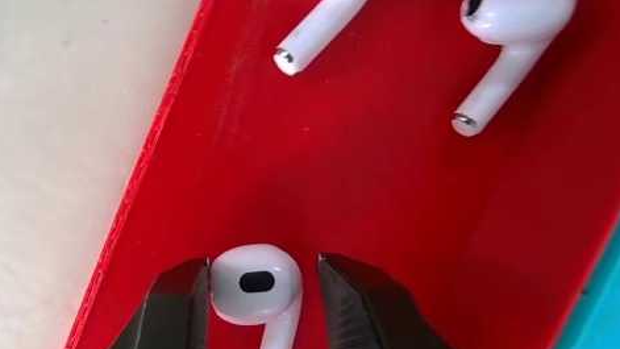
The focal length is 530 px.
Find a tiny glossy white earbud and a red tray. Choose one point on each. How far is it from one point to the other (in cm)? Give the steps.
Tiny glossy white earbud: pixel (256, 279), depth ~ 10.0 cm
Red tray: pixel (341, 157), depth ~ 10.9 cm
Offset in the image plane ~ 3.0 cm
Depth offset = 10.9 - 10.0 = 0.9 cm
Distance = sqrt(offset in the image plane**2 + depth offset**2) = sqrt(3.0**2 + 0.9**2) = 3.1 cm
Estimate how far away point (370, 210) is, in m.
0.11
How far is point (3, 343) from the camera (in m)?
0.11
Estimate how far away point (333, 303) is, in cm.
9.2
